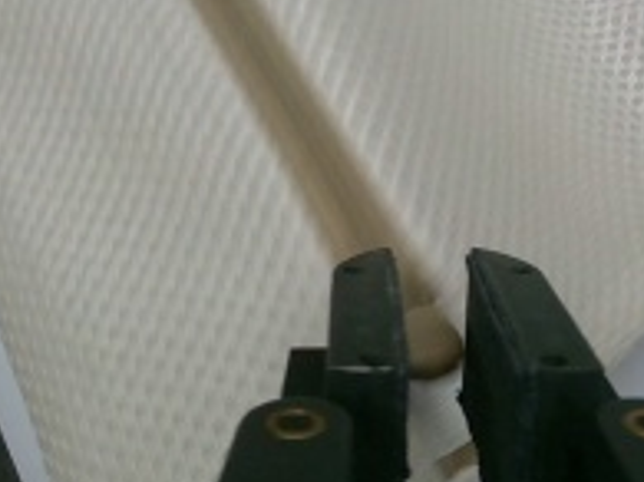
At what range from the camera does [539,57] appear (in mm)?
178

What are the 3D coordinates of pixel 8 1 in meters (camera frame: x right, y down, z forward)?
(-0.059, -0.045, 0.141)

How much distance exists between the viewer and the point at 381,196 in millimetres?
109

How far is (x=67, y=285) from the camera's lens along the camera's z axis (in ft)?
0.38

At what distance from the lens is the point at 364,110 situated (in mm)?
117

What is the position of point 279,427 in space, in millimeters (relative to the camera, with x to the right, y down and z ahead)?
(-4, 18, 69)

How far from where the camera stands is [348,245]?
3.99 inches

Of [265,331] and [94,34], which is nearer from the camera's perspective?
[265,331]

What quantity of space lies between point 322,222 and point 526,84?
9.0cm

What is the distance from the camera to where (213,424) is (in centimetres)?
10.2

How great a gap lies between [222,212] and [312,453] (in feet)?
0.17

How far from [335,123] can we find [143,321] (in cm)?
4.2

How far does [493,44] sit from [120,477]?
12.9cm

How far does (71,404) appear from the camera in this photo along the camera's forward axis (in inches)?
4.44

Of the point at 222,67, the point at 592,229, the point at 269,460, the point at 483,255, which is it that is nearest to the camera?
the point at 269,460

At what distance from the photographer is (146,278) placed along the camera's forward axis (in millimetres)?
110

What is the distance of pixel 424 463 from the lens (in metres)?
0.10

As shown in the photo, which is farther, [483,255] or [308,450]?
[483,255]

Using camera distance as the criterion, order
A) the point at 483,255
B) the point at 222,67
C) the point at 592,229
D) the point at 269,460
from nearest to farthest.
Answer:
the point at 269,460 → the point at 483,255 → the point at 222,67 → the point at 592,229

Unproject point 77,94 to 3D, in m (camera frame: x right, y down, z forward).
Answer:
(-0.041, -0.025, 0.126)

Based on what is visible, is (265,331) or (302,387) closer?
(302,387)

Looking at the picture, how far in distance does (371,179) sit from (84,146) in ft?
0.16

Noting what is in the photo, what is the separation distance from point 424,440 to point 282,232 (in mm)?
35
